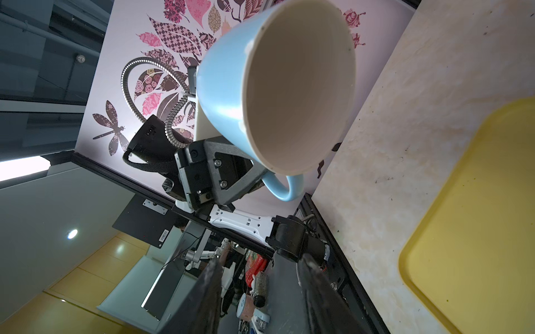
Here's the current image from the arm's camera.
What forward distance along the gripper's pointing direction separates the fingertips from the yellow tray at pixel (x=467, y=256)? about 9.4 centimetres
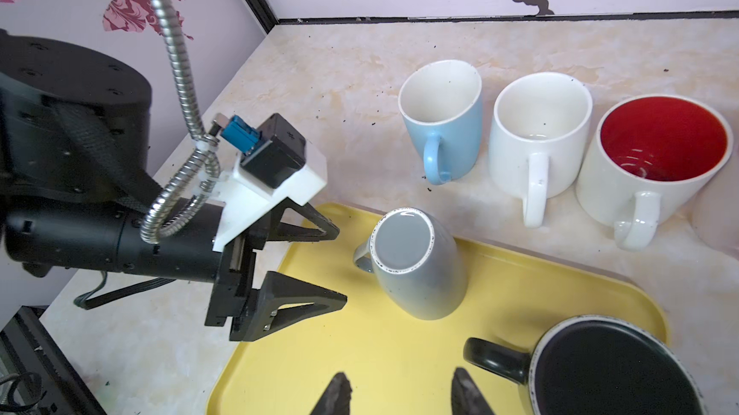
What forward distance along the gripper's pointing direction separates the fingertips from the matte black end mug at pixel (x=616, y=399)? about 3.6 centimetres
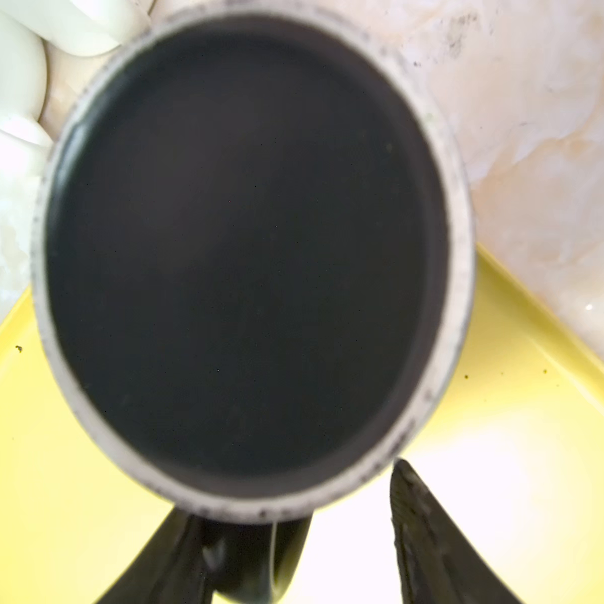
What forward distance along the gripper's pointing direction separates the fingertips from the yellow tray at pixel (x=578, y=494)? about 1.9 centimetres
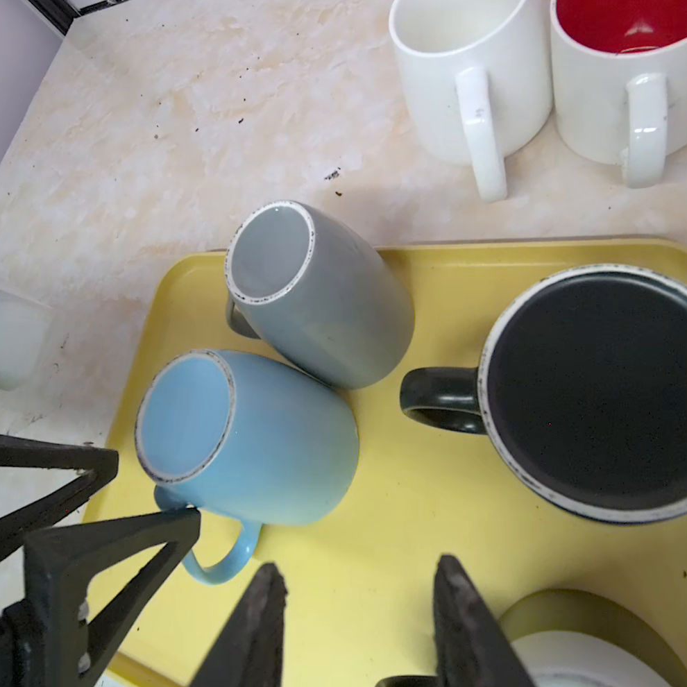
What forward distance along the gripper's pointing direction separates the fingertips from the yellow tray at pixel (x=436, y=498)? about 12.5 centimetres
